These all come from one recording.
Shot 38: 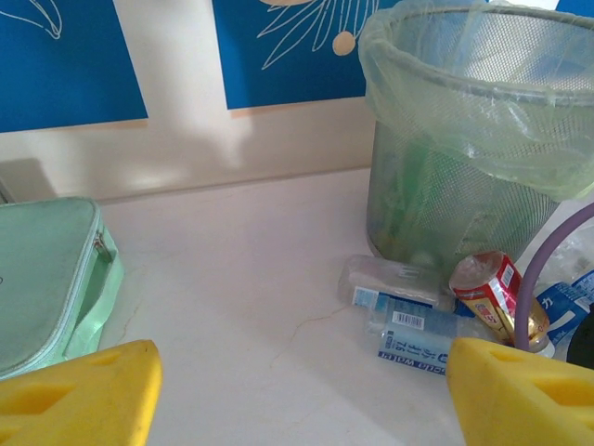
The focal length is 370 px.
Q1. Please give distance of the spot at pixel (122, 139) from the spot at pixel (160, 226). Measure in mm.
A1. 155

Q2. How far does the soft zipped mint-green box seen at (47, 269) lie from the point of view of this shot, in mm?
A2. 398

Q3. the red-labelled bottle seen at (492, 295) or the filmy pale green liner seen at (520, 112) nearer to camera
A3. filmy pale green liner

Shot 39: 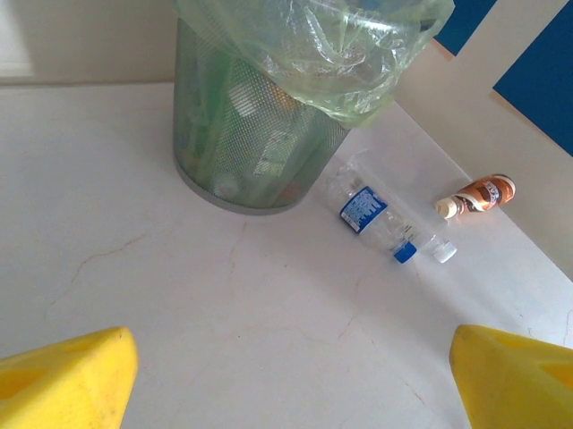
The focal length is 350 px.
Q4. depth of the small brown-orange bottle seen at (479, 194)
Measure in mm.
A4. 607

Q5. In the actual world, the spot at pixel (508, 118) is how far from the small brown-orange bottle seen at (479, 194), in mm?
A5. 225

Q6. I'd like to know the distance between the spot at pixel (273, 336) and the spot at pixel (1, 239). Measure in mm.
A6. 295

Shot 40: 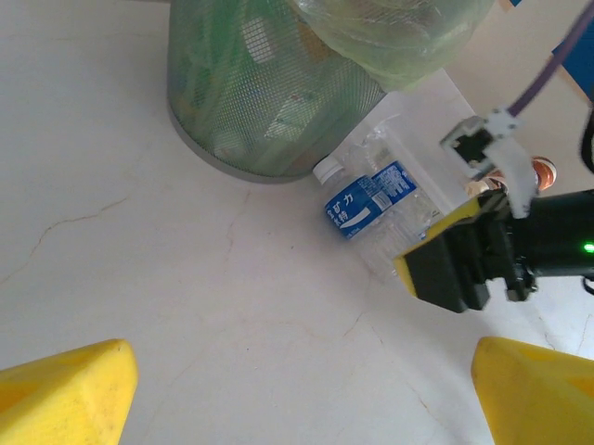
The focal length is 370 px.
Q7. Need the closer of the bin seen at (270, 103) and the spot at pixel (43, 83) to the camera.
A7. bin seen at (270, 103)

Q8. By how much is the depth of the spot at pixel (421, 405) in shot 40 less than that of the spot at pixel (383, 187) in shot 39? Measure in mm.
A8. 156

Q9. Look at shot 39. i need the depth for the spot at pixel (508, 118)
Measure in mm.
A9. 711

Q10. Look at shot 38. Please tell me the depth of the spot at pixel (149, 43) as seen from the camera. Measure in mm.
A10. 502

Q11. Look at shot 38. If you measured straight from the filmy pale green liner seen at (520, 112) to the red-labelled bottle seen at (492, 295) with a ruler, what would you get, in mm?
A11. 180

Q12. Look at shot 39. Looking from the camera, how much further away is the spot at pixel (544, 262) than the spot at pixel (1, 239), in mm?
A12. 277

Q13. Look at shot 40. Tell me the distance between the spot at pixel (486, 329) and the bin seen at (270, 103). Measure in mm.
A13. 380

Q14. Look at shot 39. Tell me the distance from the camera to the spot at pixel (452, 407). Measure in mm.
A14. 398

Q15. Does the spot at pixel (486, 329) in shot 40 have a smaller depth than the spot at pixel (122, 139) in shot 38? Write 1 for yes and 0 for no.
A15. 1

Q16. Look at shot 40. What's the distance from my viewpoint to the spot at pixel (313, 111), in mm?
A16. 310

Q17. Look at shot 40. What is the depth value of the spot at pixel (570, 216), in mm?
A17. 224

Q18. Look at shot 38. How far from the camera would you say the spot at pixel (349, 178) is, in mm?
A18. 663

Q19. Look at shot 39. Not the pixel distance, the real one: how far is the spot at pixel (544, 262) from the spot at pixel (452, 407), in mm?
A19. 383

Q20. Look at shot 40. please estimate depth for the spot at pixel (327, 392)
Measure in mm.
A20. 340

